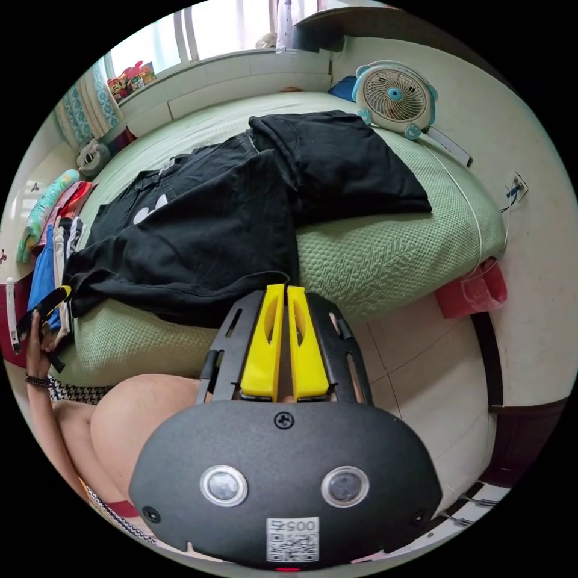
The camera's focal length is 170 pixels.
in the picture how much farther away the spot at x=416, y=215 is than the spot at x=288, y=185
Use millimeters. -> 36
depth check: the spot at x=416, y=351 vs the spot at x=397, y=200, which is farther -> spot at x=416, y=351
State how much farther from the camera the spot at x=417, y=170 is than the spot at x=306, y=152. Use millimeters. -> 84
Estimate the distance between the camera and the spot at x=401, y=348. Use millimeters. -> 638
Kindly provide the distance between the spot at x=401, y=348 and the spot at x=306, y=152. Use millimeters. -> 789
